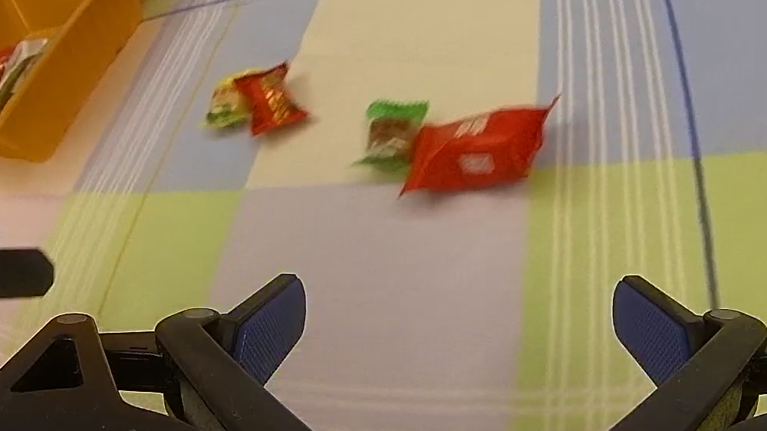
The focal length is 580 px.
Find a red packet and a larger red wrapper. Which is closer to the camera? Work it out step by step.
Red packet: pixel (275, 109), depth ≈ 30.0 cm
Larger red wrapper: pixel (488, 150), depth ≈ 23.1 cm
Comparison: 23.1 < 30.0
Answer: larger red wrapper
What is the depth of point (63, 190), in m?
0.322
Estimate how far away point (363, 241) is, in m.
0.250
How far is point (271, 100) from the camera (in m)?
0.300
